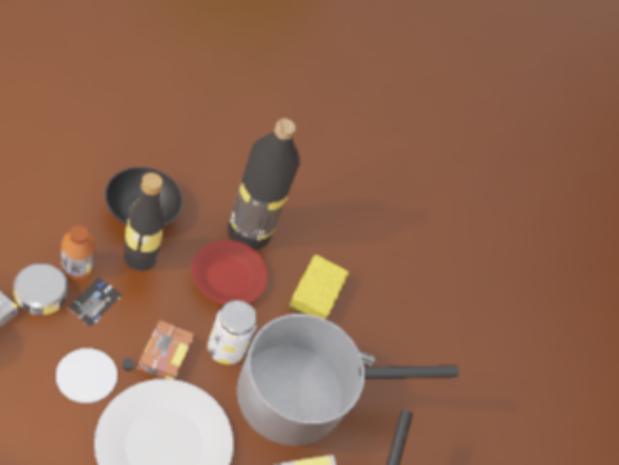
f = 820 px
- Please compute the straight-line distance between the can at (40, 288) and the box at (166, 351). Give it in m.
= 0.2
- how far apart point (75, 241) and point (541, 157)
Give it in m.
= 1.1
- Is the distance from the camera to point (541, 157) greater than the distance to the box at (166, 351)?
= yes
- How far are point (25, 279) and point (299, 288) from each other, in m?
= 0.5
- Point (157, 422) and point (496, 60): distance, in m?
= 1.3
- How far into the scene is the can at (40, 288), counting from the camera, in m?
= 1.4
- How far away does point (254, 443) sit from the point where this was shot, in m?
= 1.4
